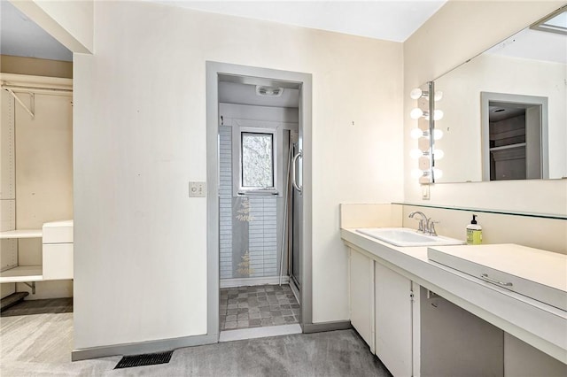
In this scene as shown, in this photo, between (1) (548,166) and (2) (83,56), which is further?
(2) (83,56)

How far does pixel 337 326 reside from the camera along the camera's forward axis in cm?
208

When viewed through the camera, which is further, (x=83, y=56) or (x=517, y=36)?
(x=83, y=56)

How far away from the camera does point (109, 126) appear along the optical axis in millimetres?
1750

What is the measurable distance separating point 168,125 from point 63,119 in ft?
5.07

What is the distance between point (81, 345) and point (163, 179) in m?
1.25

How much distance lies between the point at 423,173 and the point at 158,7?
2.33 metres

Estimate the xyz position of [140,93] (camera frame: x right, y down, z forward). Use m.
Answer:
(-1.01, -0.67, 1.79)

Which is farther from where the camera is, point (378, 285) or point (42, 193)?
point (42, 193)

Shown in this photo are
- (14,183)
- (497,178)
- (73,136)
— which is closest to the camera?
(497,178)

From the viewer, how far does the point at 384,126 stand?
7.21ft

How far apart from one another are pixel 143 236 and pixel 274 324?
129 cm

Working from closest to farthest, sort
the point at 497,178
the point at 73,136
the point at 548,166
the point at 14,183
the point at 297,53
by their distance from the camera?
the point at 548,166 → the point at 497,178 → the point at 73,136 → the point at 297,53 → the point at 14,183

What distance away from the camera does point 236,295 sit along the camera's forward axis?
9.33ft

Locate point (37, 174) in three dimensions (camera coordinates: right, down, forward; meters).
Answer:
(-2.41, -0.13, 2.48)

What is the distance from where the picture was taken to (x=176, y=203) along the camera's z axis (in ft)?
6.03

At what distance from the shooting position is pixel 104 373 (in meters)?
1.58

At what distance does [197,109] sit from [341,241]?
1543 millimetres

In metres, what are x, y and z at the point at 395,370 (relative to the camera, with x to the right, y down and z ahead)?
(0.64, 1.05, 1.45)

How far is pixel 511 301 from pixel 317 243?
1.36 meters

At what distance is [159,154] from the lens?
1.81 m

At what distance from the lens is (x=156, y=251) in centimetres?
181

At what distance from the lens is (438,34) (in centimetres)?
187
